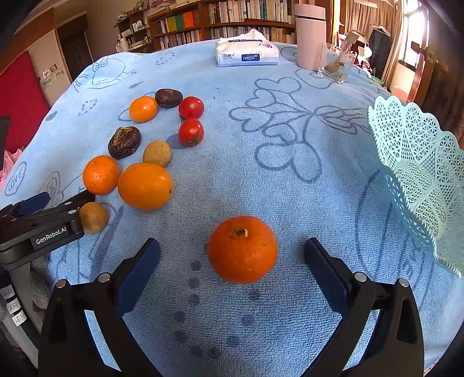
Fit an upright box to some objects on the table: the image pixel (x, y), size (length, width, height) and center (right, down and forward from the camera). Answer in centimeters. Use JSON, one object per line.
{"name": "yellow-orange oval fruit", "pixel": [144, 186], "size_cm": [4.1, 2.8, 3.0], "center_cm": [-6.1, 0.2, 12.1]}

